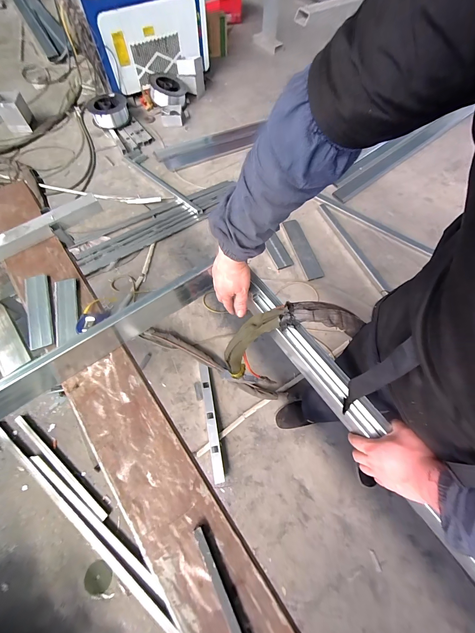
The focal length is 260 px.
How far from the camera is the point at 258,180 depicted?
1.176 feet

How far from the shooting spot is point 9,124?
1857 mm

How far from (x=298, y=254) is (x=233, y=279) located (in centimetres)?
108.2

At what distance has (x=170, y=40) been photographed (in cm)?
197.9

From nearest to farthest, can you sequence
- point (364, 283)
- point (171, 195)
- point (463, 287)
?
point (463, 287), point (364, 283), point (171, 195)

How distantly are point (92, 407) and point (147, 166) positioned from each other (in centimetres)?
175.6

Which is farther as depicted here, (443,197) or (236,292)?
(443,197)

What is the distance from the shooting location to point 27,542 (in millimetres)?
934

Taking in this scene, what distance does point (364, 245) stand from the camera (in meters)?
1.57

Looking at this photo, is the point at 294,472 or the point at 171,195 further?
the point at 171,195

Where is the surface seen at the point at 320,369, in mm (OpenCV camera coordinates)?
(165, 105, 517)

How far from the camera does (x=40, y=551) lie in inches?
36.77

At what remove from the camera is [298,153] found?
1.010 feet

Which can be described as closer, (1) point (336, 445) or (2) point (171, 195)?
(1) point (336, 445)

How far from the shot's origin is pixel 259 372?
1281 mm

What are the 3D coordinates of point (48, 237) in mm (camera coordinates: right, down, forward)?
(-515, -215, 711)

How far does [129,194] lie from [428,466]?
192.1 centimetres

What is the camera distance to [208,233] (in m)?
1.59

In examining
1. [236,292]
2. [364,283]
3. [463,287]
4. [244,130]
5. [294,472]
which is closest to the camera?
[463,287]

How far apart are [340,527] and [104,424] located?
3.372 feet

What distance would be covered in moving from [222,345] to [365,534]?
0.95 m

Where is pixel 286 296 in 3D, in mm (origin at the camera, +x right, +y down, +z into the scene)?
(272, -109, 1459)

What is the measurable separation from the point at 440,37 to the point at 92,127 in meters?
2.45
